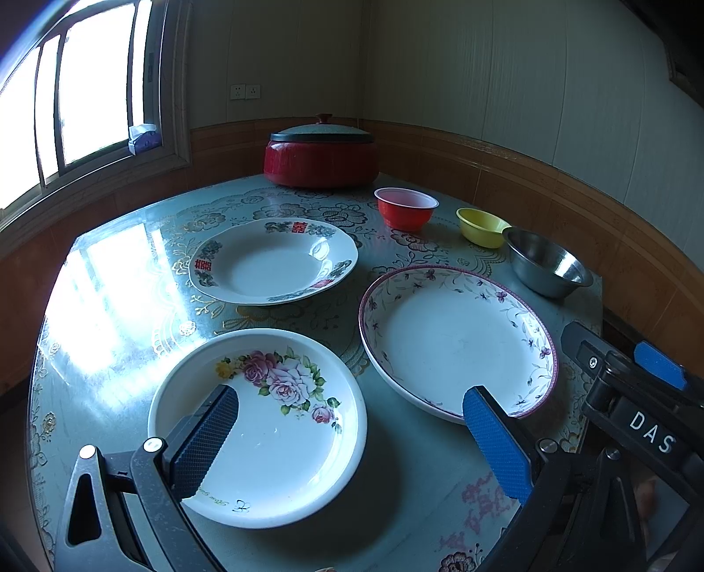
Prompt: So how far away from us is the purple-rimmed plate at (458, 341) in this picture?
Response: 25.0 cm

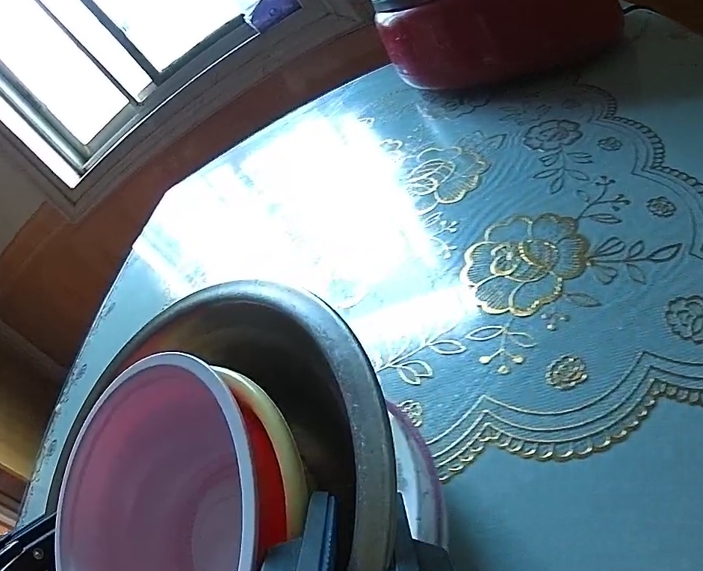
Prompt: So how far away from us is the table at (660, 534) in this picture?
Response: 13.6 cm

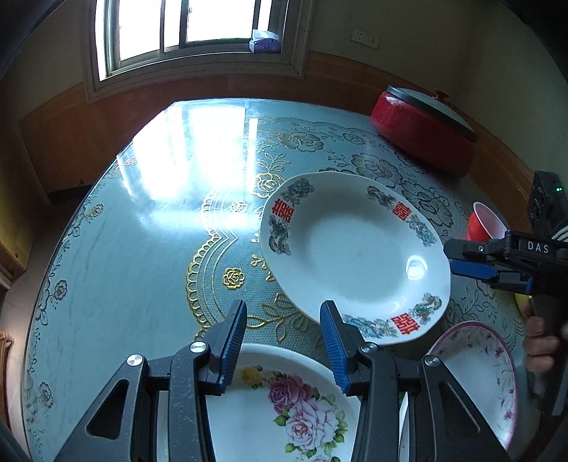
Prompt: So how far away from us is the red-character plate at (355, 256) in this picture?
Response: 21.6 cm

